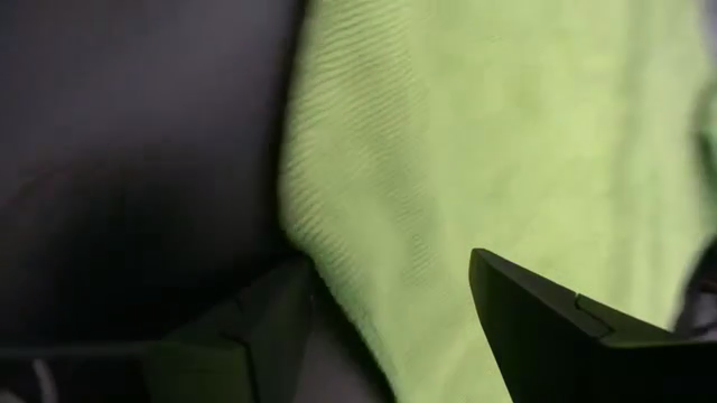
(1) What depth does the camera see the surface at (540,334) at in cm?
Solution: Approximately 7.2 cm.
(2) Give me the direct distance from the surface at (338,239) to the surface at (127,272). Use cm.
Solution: Approximately 5.6 cm.
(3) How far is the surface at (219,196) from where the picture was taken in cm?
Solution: Approximately 10.0 cm.
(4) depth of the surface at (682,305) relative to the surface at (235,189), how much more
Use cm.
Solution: Approximately 19.3 cm.
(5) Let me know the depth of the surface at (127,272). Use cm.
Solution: Approximately 8.8 cm.
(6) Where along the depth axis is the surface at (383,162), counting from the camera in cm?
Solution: Approximately 12.1 cm.
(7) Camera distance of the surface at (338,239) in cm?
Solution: Approximately 11.1 cm.
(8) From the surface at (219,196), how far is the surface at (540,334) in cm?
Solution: Approximately 8.5 cm.
